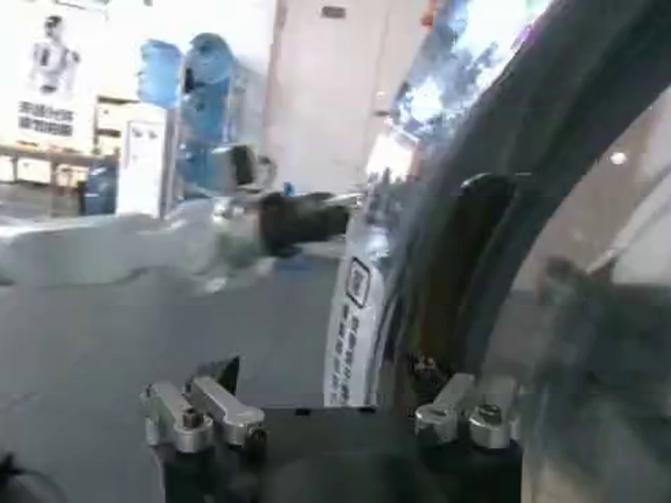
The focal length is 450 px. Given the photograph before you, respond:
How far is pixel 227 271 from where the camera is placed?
0.46 meters

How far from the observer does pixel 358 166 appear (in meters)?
2.42

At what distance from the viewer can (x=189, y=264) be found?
450 mm

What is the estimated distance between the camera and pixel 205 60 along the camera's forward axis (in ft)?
7.08

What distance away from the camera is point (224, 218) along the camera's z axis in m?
0.45

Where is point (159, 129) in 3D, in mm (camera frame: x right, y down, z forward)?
(-883, -610, 2175)

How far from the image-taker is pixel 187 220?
1.481ft

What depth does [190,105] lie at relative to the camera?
7.153 ft

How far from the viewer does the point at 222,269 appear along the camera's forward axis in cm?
45.8

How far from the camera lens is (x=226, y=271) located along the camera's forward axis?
0.46 metres
